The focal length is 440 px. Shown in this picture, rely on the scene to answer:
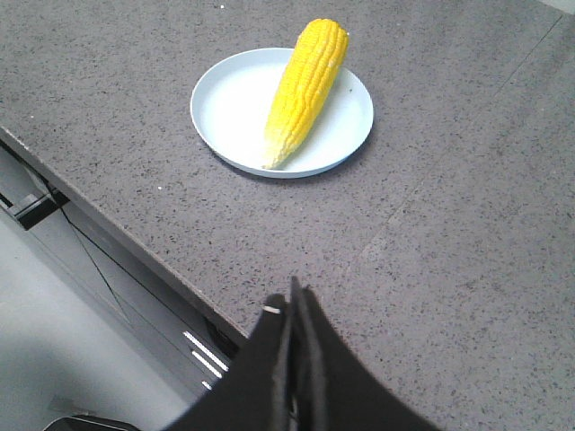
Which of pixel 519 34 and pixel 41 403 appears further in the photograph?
pixel 41 403

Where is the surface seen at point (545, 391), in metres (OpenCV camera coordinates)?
(0.184, 0.132, 0.314)

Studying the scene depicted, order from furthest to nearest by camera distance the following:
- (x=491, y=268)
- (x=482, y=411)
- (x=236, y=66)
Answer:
(x=236, y=66)
(x=491, y=268)
(x=482, y=411)

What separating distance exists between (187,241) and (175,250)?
0.012m

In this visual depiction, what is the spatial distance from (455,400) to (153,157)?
323 mm

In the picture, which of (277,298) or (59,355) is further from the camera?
(59,355)

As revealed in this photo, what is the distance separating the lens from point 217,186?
40.6 centimetres

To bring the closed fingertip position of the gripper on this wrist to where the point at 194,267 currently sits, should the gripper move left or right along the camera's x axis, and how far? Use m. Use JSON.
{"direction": "left", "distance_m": 0.075}

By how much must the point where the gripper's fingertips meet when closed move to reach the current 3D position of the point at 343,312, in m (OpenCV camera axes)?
(0.042, 0.051, 0.224)

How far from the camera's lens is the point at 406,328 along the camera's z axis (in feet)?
1.102

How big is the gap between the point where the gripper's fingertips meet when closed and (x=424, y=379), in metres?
0.238

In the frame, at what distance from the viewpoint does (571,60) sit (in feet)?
1.820

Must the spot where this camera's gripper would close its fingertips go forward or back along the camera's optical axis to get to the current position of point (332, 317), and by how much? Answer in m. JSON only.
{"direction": "forward", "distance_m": 0.221}

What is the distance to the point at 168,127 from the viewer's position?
1.466 feet

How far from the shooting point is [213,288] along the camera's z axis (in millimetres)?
345

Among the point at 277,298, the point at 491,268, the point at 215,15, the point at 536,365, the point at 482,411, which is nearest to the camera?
the point at 277,298

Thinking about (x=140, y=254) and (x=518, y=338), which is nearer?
(x=518, y=338)

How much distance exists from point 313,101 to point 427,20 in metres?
0.275

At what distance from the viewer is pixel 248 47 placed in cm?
53.5

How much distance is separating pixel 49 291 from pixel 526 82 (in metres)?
1.166

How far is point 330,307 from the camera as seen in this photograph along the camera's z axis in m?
0.342

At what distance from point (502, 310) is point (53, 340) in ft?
3.539

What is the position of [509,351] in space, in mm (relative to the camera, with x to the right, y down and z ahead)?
(166, 108, 330)

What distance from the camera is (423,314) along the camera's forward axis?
0.343 meters

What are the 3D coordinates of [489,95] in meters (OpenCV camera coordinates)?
(0.231, -0.124, 0.504)

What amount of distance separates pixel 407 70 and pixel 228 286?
34.1cm

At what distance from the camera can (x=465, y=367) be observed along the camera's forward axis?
1.052ft
